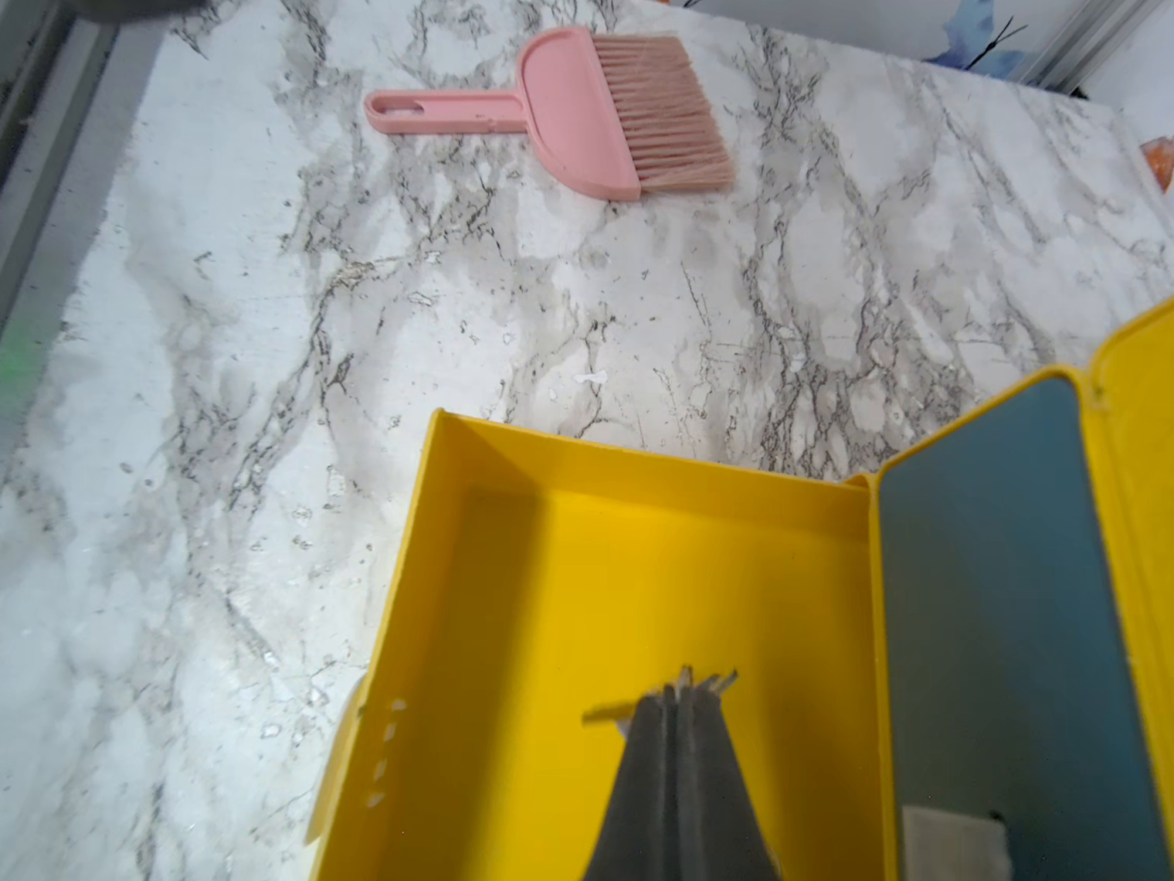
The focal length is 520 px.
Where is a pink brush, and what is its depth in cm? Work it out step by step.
Position in the image: (583, 113)
Edges: (371, 93), (718, 125)
Span in pixels = √((718 - 371)² + (125 - 93)²) = 348 px
True span ≈ 19.2 cm
Depth = focal length · true span / span in pixels = 520 · 19.2 / 348 = 28.7 cm
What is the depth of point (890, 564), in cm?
16.4
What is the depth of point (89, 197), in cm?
21.9
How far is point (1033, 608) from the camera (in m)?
0.113
